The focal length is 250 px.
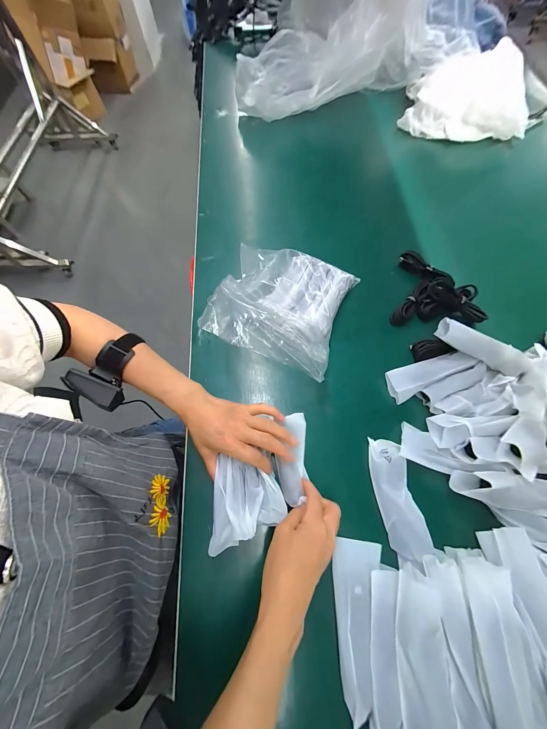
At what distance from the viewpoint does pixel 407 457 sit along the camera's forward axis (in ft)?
1.20

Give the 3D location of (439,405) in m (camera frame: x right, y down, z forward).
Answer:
(0.246, 0.063, 0.379)

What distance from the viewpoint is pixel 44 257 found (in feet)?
4.44

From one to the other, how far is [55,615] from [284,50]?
1077 mm

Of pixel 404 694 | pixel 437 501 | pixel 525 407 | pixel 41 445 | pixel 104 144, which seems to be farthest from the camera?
pixel 104 144

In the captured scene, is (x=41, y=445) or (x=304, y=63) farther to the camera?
(x=304, y=63)

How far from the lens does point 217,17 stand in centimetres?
83.3

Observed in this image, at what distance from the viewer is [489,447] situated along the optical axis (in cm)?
35.1

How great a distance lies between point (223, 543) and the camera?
30.5cm

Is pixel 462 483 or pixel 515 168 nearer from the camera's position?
pixel 462 483

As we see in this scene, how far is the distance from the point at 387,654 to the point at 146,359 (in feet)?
1.45

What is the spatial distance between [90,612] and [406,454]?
1.253 feet

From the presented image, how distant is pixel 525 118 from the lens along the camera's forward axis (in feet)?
2.12

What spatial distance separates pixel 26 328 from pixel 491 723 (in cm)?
58.7

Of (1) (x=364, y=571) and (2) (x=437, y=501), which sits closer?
(1) (x=364, y=571)

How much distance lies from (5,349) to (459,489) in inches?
21.08

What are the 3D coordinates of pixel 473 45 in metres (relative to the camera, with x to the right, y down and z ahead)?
(0.510, -0.813, 0.653)

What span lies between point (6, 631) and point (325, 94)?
41.62 inches

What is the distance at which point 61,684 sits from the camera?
0.555ft

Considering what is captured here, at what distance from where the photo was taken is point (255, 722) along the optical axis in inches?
7.66

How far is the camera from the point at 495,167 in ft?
2.27

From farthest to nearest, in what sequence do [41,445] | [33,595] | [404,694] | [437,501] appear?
1. [437,501]
2. [404,694]
3. [41,445]
4. [33,595]

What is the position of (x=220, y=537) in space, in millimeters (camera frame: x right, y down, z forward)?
(-64, 210, 306)
